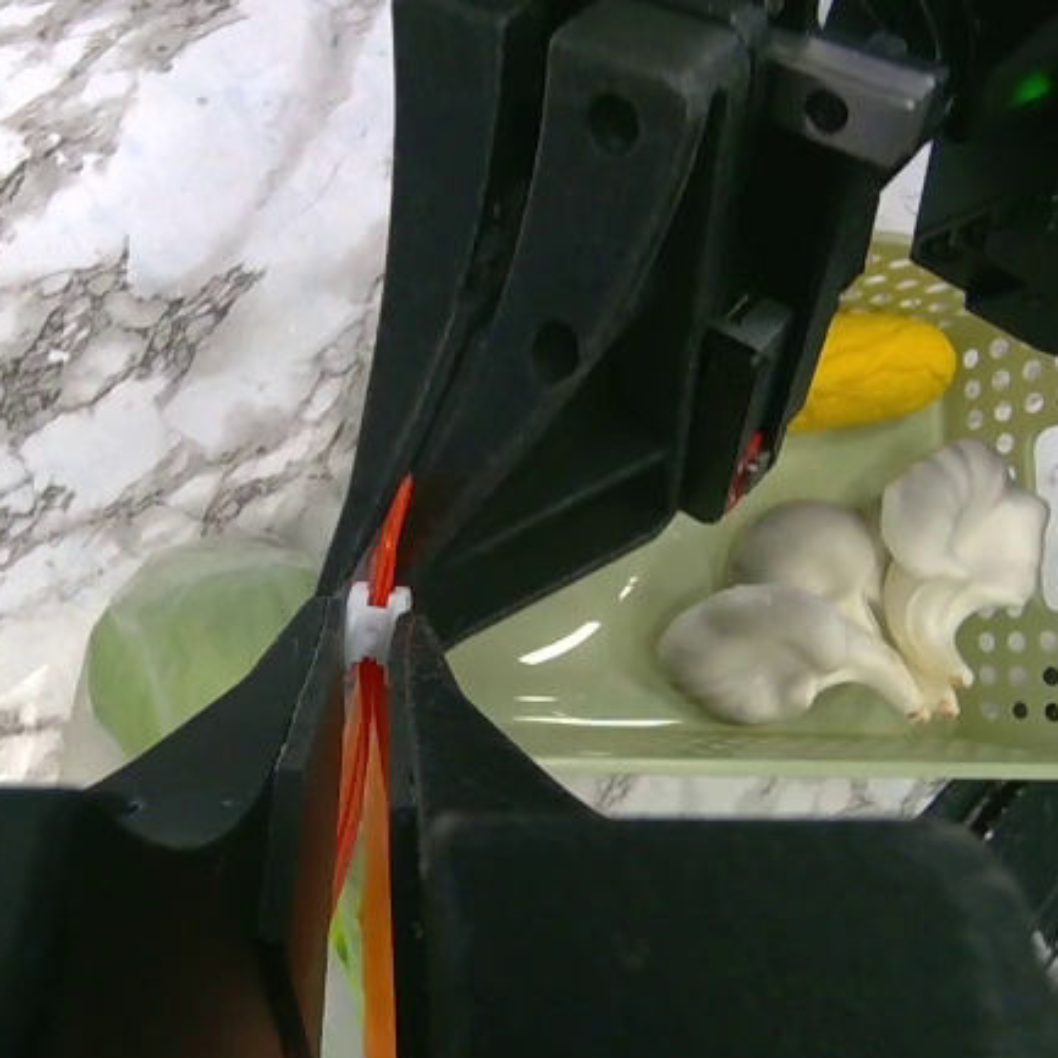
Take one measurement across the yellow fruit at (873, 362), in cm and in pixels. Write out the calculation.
Real size ≈ 4.6 cm
Edge pixels: (873, 313), (873, 421)
Size in the image = 421 − 313 = 108 px
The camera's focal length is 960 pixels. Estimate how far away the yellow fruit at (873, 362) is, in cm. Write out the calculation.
Distance from the camera = focal length × real size ÷ size in the image = 960 × 4.6 ÷ 108 = 40.9 cm
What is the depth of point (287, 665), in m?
0.115
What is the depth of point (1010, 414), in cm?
42.7
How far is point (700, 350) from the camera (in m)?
0.153
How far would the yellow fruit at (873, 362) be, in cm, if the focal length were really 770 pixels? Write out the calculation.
Distance from the camera = focal length × real size ÷ size in the image = 770 × 4.6 ÷ 108 = 32.8 cm
